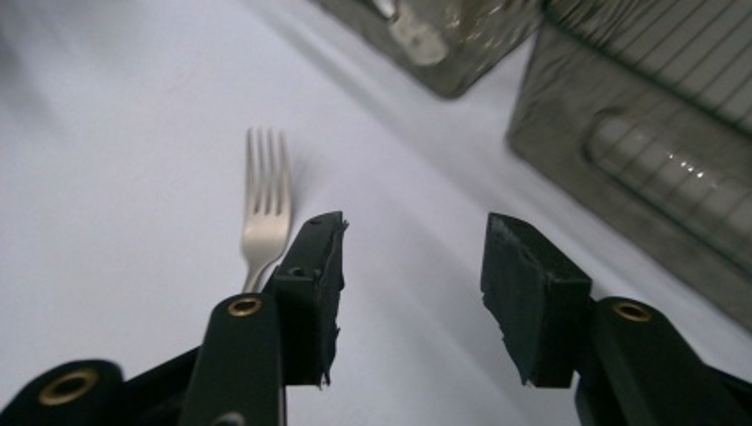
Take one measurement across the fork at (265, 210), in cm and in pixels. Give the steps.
Real span ≈ 2.4 cm
Endpoints: (244, 210), (291, 212)
Apparent span = √((291 - 244)² + (212 - 210)²) = 47 px
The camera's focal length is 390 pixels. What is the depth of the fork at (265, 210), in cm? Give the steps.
Distance = focal length · real span / apparent span = 390 · 2.4 / 47 = 19.9 cm
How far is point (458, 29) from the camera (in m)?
0.157
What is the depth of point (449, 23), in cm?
15.6
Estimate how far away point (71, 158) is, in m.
0.222
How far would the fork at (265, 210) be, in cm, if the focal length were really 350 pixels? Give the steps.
Distance = focal length · real span / apparent span = 350 · 2.4 / 47 = 17.9 cm
